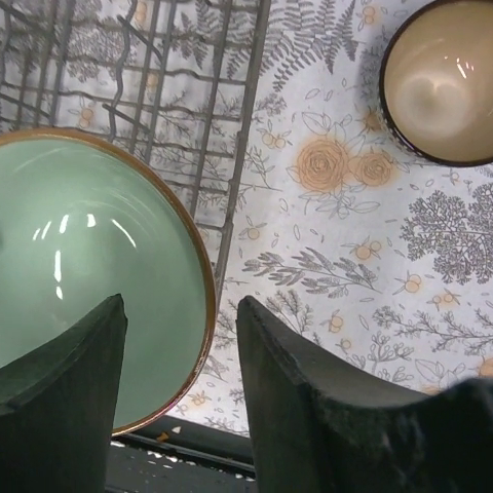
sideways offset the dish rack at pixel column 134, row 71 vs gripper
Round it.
left: 4 centimeters

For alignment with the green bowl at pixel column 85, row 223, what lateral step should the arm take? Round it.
left: 4 centimeters

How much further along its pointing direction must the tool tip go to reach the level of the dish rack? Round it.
26 centimeters

